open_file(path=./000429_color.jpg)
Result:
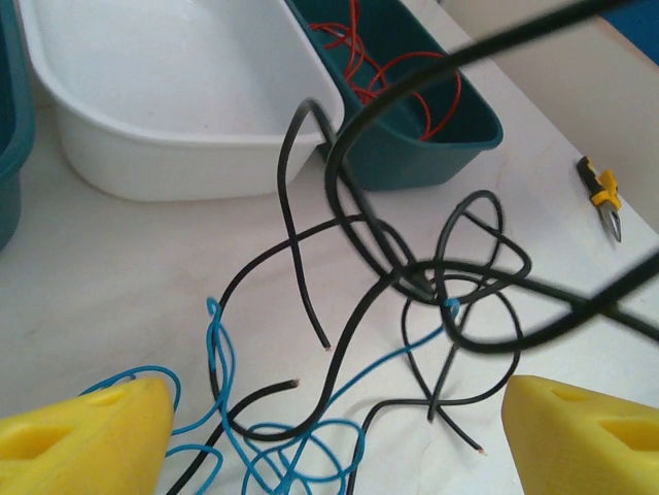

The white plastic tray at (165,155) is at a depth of 19 centimetres.
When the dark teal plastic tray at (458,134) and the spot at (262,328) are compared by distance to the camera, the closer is the spot at (262,328).
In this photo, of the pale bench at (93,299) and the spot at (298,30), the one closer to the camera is the pale bench at (93,299).
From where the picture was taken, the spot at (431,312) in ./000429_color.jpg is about 28 centimetres away.
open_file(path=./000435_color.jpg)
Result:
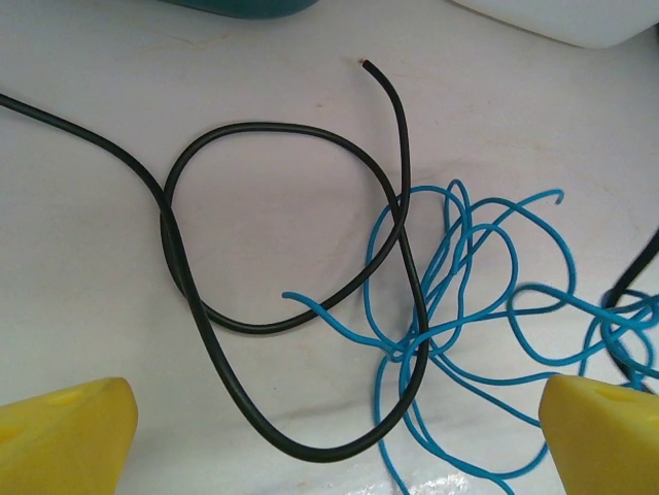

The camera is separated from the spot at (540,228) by 18 centimetres.
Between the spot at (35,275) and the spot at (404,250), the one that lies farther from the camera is the spot at (404,250).
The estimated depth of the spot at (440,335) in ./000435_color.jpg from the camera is 16 centimetres.
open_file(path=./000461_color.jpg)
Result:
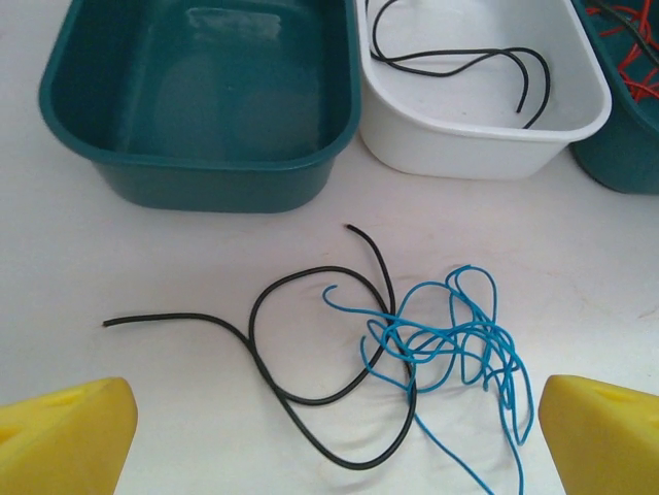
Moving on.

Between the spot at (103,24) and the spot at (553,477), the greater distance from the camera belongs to the spot at (103,24).
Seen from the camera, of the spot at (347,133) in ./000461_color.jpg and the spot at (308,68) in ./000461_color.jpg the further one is the spot at (308,68) in ./000461_color.jpg.
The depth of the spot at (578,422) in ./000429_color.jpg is 7 centimetres.
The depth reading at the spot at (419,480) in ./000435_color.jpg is 14 centimetres.
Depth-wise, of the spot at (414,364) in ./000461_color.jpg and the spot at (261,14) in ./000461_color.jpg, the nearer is the spot at (414,364) in ./000461_color.jpg.
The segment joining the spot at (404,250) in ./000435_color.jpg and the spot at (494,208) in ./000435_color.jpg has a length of 5 centimetres.
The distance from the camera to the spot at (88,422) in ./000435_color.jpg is 8 centimetres.
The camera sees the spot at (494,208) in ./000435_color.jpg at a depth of 17 centimetres.
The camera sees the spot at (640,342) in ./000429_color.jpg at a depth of 37 centimetres.
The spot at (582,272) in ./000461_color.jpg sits 27 centimetres from the camera.
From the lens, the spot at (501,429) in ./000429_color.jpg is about 25 centimetres away.
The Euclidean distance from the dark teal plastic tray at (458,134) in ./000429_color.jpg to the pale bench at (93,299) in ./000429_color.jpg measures 33 centimetres.
